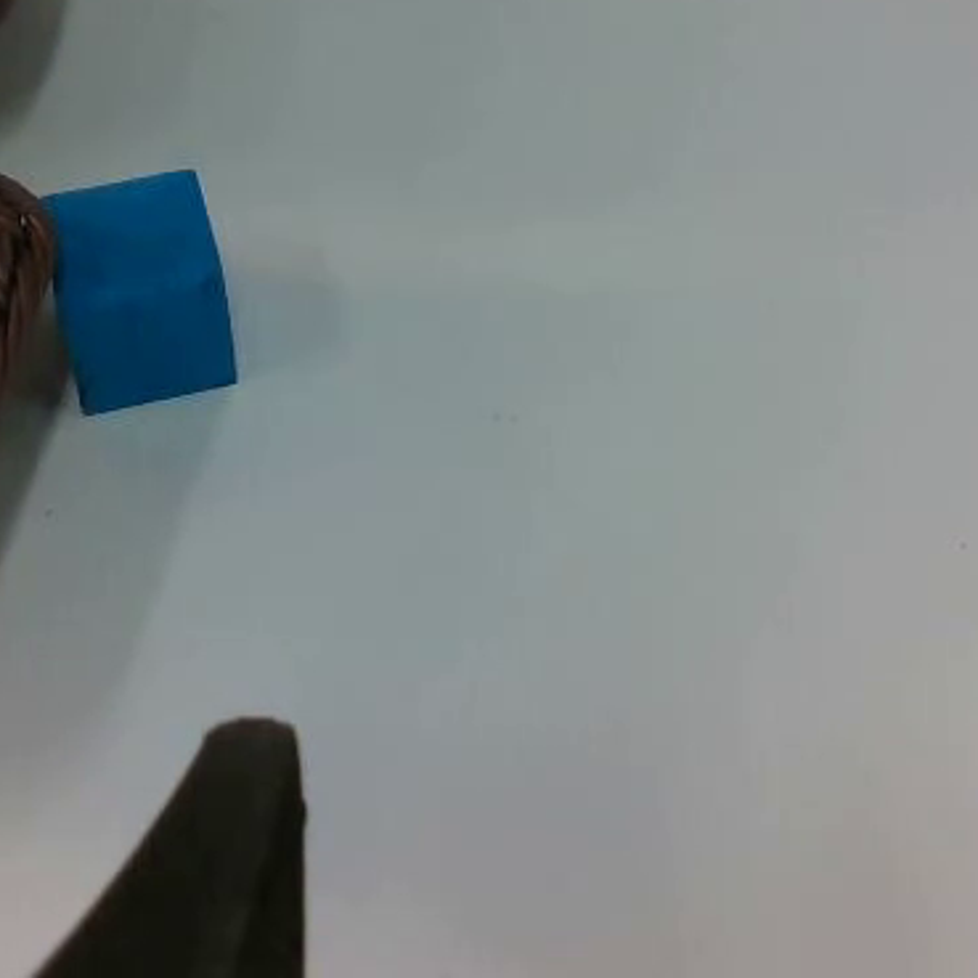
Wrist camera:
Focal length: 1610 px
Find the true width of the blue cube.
5 cm
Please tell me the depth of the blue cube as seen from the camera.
47 cm
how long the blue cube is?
7 cm
